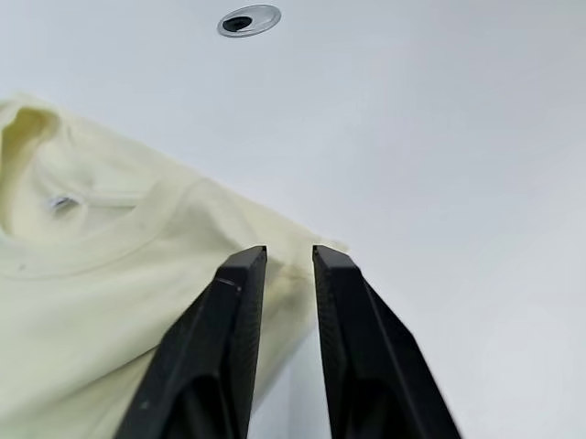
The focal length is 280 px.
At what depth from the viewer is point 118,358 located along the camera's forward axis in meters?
0.114

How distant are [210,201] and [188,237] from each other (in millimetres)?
21

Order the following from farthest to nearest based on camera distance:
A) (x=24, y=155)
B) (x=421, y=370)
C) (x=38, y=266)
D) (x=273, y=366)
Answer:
(x=24, y=155) > (x=38, y=266) > (x=273, y=366) > (x=421, y=370)

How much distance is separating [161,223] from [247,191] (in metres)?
0.047

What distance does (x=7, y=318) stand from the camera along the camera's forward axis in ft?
0.420

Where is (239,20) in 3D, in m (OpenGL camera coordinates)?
(-0.050, 0.204, -0.264)

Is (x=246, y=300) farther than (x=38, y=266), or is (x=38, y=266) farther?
(x=38, y=266)

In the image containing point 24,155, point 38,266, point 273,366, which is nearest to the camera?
point 273,366

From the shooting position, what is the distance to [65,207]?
0.538 ft

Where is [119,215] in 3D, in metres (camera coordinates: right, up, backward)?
(-0.095, 0.011, -0.154)

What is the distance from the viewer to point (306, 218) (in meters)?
0.133

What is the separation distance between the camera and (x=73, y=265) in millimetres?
141

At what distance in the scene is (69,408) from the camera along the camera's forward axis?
0.359ft

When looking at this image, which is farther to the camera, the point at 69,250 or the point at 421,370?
the point at 69,250

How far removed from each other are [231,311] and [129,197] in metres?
0.130

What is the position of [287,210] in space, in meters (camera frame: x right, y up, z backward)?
(-0.002, 0.012, -0.136)

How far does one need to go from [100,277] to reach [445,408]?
147mm

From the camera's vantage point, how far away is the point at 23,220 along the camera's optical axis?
0.537ft

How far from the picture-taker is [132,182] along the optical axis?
164mm

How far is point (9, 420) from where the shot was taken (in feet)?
0.351

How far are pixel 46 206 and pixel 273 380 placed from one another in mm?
170

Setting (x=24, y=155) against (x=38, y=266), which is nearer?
(x=38, y=266)

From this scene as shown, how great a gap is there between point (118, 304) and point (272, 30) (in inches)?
9.97
